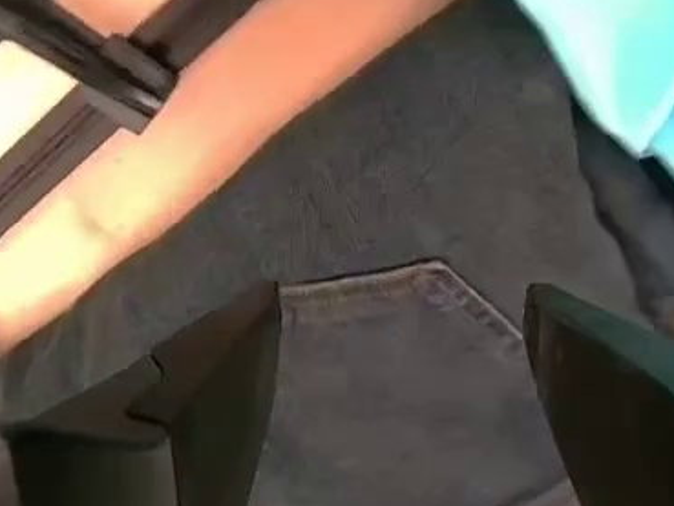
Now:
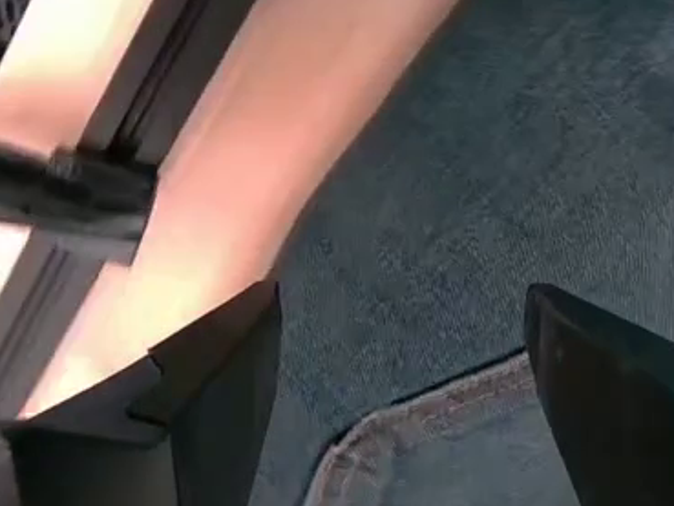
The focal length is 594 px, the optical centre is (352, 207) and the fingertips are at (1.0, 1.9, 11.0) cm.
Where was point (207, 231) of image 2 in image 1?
[203, 128]
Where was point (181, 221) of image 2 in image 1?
[185, 116]
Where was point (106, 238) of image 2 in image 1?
[129, 107]
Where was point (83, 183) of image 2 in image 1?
[125, 64]
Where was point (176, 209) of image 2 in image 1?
[185, 104]
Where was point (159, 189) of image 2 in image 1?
[178, 86]
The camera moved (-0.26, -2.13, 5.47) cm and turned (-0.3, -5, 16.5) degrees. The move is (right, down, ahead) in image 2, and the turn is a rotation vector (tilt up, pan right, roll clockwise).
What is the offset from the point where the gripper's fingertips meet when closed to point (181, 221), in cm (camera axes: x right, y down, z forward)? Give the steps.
In image 1: (185, 116)
Lens distortion: small
Corrected for the turn = (185, 116) rotated by (0.3, 5, -16.5) degrees = (220, 158)
Parallax in y = 158 - 221 = -63 px
Pixels from centre = 158 - 207 = -49 px
Depth = (focal length * move down - pixels from centre * move ahead) / parallax = (594 * (-2.13) - (-49) * 5.47) / (-63) = (-1265.22 - (-268.03)) / (-63) = -997.19 / (-63) = 15.8 cm
Right of the camera = (x - centre x) * depth / focal length = (181 - 352) * 15.8 / 594 = -4.5 cm
Down from the camera = (y - centre y) * depth / focal length = (221 - 207) * 15.8 / 594 = 0.4 cm
Offset = (right, down, depth) - fingertips = (-4.5, 0.4, 15.8) - (1.0, 1.9, 11.0) = (-5.5, -1.5, 4.8) cm
Between the fingers? no
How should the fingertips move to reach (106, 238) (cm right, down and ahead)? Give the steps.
In image 1: (129, 107)
Lens distortion: small
Corrected for the turn = (129, 107) rotated by (0.3, 5, -16.5) degrees = (167, 165)
Parallax in y = 165 - 238 = -73 px
Pixels from centre = 165 - 207 = -42 px
Depth = (focal length * move down - pixels from centre * move ahead) / parallax = (594 * (-2.13) - (-42) * 5.47) / (-73) = (-1265.22 - (-229.74)) / (-73) = -1035.48 / (-73) = 14.2 cm
Right of the camera = (x - centre x) * depth / focal length = (106 - 352) * 14.2 / 594 = -5.9 cm
Down from the camera = (y - centre y) * depth / focal length = (238 - 207) * 14.2 / 594 = 0.7 cm
Offset = (right, down, depth) - fingertips = (-5.9, 0.7, 14.2) - (1.0, 1.9, 11.0) = (-6.9, -1.2, 3.2) cm
Between the fingers? no
